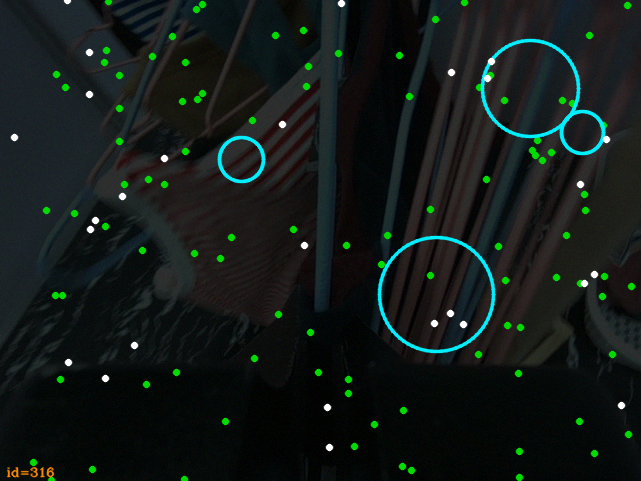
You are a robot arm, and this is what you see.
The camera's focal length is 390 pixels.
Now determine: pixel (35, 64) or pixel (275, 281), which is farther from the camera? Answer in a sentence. Pixel (35, 64) is the more distant one.
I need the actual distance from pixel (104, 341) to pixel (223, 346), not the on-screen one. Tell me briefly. 0.218 m or so.
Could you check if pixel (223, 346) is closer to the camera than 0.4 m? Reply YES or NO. NO
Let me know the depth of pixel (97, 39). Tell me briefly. 0.741 m or so.
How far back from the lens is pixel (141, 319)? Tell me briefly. Roughly 0.661 m.
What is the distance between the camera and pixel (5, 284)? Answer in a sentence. It's 0.748 m away.
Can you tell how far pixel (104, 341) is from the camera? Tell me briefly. 0.654 m or so.
